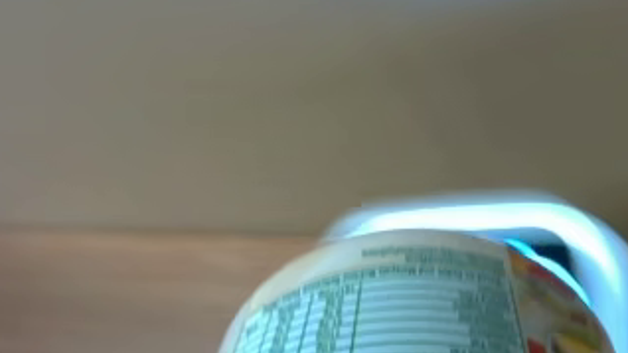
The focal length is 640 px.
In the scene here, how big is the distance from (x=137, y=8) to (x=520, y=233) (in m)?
0.16

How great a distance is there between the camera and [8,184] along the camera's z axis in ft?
1.59

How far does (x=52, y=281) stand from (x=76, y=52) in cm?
23.9

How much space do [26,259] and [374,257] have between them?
48.0cm

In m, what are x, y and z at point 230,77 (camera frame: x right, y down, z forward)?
(-0.029, -0.036, 0.245)

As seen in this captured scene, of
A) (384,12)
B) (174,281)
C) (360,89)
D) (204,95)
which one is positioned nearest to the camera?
(384,12)

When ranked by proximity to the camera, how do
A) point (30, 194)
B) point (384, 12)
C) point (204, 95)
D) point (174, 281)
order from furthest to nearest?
point (30, 194)
point (174, 281)
point (204, 95)
point (384, 12)

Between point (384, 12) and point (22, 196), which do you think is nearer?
point (384, 12)

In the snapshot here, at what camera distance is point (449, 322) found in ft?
0.24

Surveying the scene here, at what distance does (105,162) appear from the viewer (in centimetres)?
37.0

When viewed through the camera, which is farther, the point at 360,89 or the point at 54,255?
the point at 54,255

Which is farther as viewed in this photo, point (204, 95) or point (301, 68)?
point (204, 95)

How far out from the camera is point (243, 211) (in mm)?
350

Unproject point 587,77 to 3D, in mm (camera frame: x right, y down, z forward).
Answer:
(76, -28, 168)

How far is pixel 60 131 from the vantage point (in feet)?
1.18

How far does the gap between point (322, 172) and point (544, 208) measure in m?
0.14

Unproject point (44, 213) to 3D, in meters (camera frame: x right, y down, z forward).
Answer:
(-0.195, 0.028, 0.511)

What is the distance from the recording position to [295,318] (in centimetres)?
8.3

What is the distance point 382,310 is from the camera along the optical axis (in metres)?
0.08

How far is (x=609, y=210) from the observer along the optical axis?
214mm

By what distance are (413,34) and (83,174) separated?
0.895ft

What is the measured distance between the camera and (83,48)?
0.27m

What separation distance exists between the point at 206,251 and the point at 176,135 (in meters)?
0.10
